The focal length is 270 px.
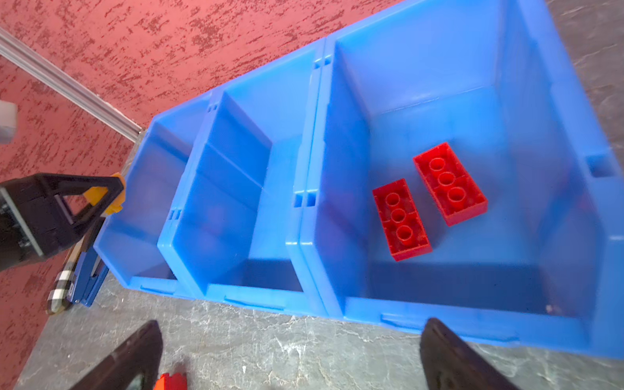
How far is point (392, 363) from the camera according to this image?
22.7 centimetres

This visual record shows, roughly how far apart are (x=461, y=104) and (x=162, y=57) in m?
0.54

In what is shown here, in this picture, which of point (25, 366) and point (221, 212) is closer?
point (221, 212)

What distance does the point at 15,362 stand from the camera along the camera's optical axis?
1.665 feet

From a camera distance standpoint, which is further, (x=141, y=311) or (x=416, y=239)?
(x=141, y=311)

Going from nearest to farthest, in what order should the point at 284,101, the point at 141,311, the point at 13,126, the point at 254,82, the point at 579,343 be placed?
the point at 579,343 → the point at 13,126 → the point at 254,82 → the point at 284,101 → the point at 141,311

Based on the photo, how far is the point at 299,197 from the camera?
198 mm

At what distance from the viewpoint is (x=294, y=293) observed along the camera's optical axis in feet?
0.75

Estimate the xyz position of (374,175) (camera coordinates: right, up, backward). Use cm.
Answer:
(6.7, 2.1, -29.9)

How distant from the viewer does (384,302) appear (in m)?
0.20

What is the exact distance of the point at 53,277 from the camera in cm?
56.8

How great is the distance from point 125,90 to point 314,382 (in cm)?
71.4

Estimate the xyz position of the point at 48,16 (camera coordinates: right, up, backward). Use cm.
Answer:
(-50.5, 32.0, -45.2)

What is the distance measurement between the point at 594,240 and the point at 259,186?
31.2 cm

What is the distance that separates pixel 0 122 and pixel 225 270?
9.35 inches

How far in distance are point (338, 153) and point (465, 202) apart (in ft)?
0.36

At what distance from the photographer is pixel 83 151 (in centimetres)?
63.3

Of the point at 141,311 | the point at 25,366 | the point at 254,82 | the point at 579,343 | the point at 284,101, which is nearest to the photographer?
the point at 579,343

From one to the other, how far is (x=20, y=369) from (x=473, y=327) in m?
0.83

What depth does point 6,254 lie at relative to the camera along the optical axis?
192mm

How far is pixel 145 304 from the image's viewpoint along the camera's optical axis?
1.287 feet

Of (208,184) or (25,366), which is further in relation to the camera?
(25,366)

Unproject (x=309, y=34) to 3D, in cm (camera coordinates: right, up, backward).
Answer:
(-0.6, 24.9, -43.5)
